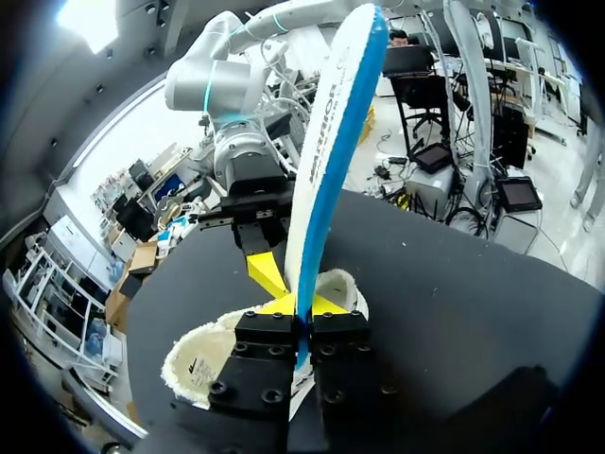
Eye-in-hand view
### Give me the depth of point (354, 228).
Around 11.5in.

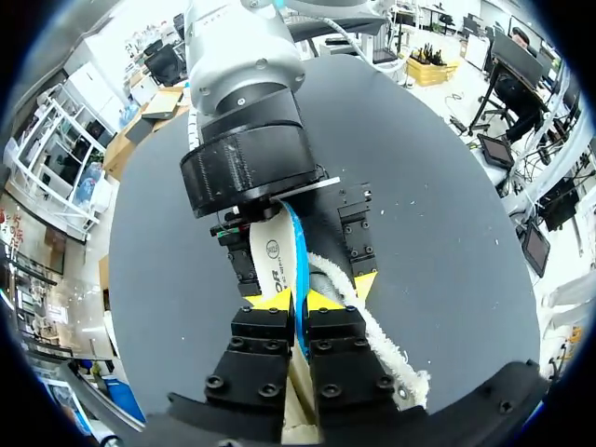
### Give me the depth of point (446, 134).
Around 8.6in.

